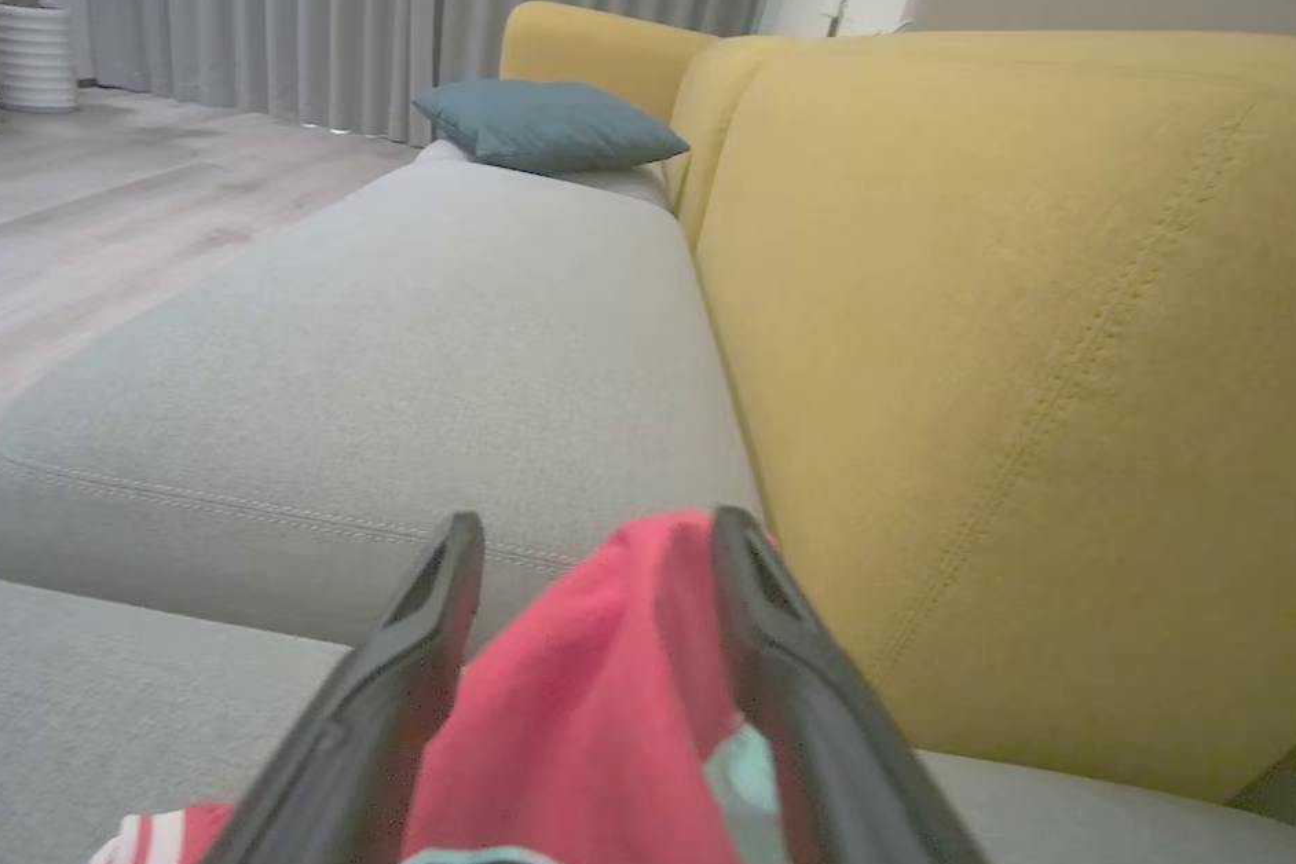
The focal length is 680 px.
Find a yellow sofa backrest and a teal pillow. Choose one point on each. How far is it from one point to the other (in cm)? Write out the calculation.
Yellow sofa backrest: pixel (1084, 248), depth ≈ 29.4 cm
Teal pillow: pixel (546, 128), depth ≈ 135.6 cm
Difference across the image ≈ 67.0 cm
Depth difference = 135.6 - 29.4 = 106.2 cm
Distance = √(difference across the image² + depth difference²) = √(67.0² + 106.2²) = 125.6 cm
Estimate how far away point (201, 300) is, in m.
0.580
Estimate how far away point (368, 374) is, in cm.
50.5
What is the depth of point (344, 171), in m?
2.571
